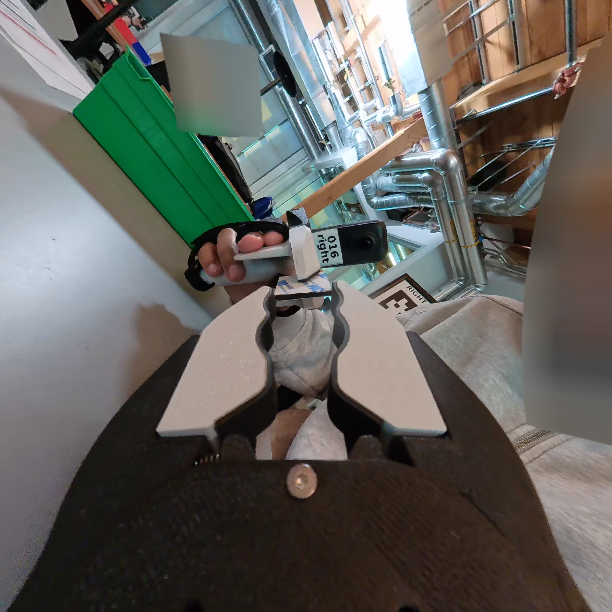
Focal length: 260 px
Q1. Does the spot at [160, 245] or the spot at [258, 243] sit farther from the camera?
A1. the spot at [160, 245]

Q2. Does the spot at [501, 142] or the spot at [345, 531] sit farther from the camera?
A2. the spot at [501, 142]

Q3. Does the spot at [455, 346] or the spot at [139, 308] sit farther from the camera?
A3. the spot at [455, 346]

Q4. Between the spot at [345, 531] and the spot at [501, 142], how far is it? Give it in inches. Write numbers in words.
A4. one hundred fifty-five inches

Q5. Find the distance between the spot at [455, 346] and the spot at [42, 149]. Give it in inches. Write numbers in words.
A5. seventeen inches

